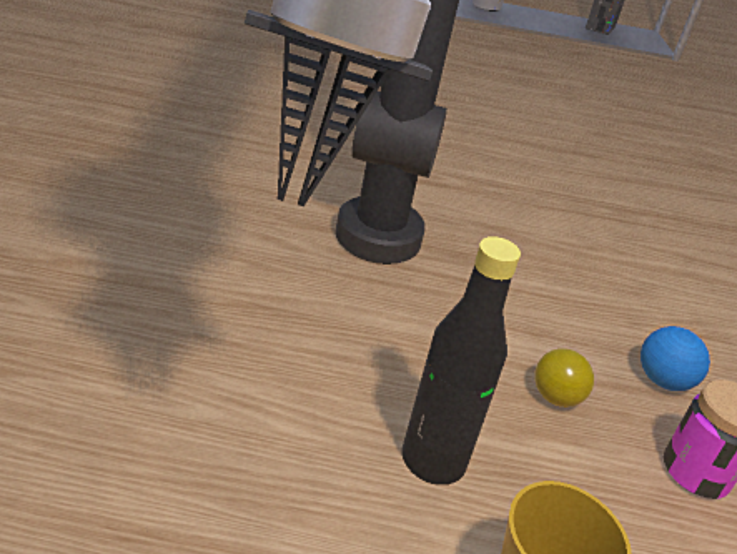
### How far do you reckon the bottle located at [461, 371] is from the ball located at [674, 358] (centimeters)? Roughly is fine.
30 centimetres

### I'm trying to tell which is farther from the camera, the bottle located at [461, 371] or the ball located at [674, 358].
the ball

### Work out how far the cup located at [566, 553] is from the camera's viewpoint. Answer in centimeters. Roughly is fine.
58 centimetres

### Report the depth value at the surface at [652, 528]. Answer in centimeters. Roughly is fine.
66 centimetres

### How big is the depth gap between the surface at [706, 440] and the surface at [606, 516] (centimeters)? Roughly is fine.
12 centimetres

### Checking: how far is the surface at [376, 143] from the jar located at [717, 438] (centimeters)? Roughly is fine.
44 centimetres

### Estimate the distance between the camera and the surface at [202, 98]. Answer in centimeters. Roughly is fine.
118 centimetres

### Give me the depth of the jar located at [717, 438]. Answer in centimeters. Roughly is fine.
65 centimetres

